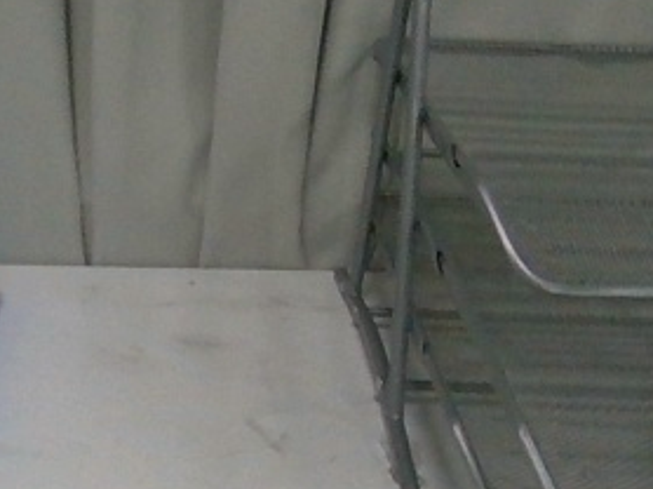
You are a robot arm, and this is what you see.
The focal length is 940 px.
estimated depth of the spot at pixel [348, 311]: 28.1 inches.
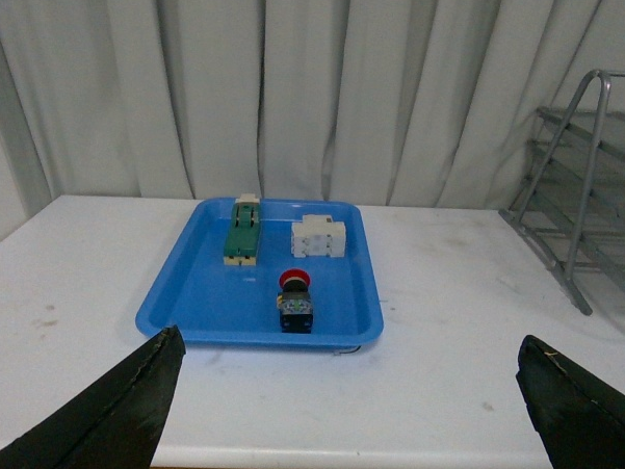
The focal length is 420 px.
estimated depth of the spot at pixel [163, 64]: 24.1 inches.
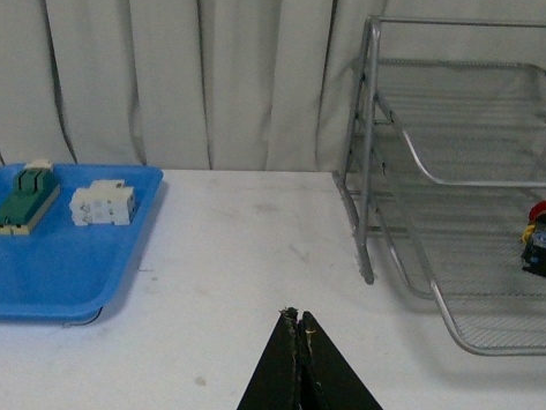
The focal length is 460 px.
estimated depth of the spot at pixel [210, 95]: 26.7 inches.
